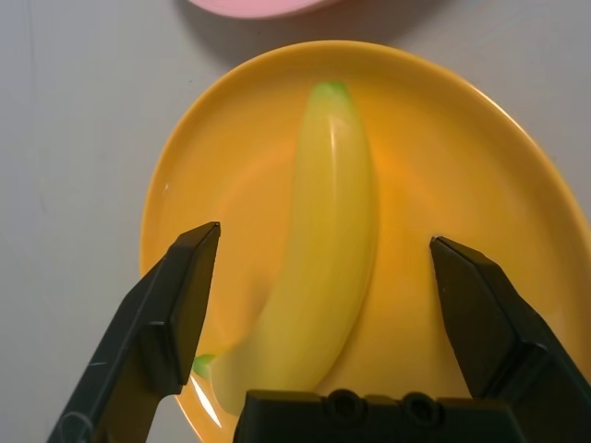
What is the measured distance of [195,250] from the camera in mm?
102

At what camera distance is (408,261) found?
134mm

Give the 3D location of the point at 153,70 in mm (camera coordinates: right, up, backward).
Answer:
(-77, 83, -197)

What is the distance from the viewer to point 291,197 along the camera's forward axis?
15.4 cm

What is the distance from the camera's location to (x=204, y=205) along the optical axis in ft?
0.575

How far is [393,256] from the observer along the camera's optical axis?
136 mm

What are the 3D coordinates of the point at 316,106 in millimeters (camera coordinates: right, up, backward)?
(8, 43, -134)

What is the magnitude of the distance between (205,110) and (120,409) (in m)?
0.121

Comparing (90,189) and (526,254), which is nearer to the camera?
(526,254)

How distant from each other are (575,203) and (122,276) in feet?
0.764

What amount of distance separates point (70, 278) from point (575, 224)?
11.77 inches

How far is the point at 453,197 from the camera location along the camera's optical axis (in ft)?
0.404

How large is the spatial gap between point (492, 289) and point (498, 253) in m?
0.034

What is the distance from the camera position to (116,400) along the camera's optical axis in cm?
6.7

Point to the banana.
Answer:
(318,258)

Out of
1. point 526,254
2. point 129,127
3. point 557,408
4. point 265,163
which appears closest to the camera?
point 557,408

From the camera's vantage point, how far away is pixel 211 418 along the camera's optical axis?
0.184 metres

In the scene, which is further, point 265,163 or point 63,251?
point 63,251
